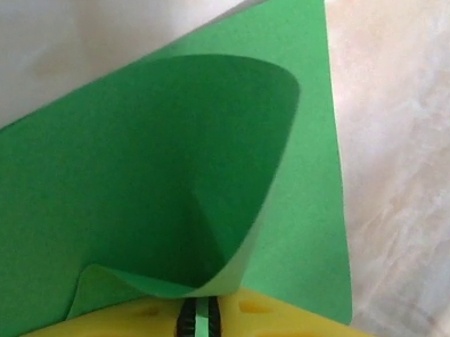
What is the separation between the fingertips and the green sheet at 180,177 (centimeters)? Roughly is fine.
Something like 3 centimeters.
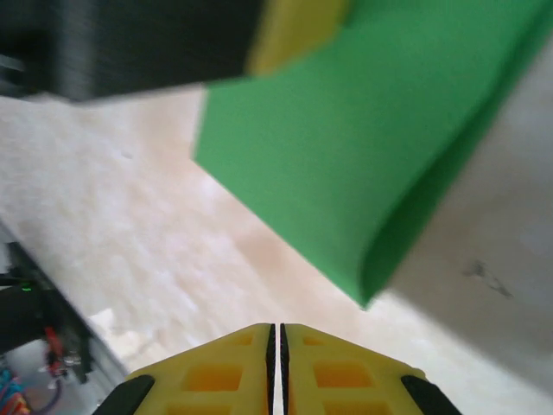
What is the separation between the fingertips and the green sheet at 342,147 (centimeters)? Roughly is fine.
Something like 6 centimeters.
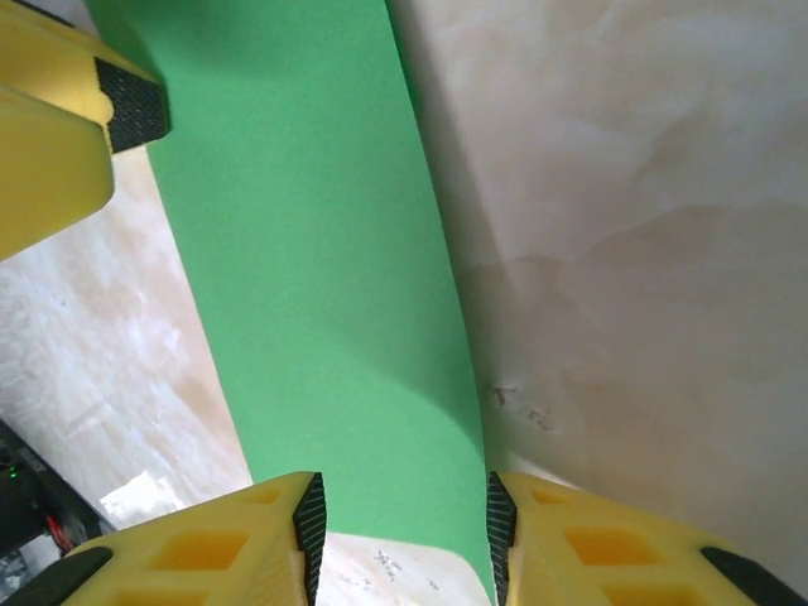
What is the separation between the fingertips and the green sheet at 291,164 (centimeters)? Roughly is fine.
Something like 7 centimeters.
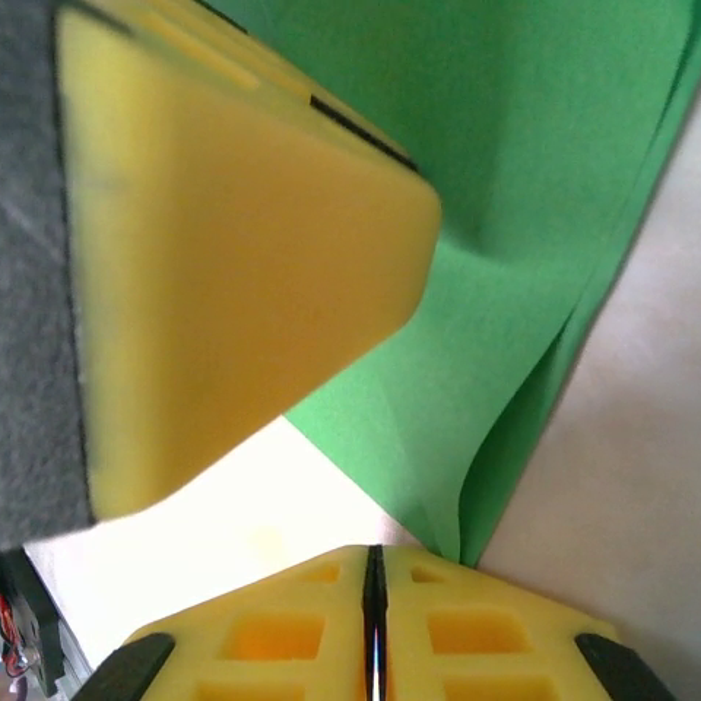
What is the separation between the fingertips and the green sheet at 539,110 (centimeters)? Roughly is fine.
Something like 7 centimeters.
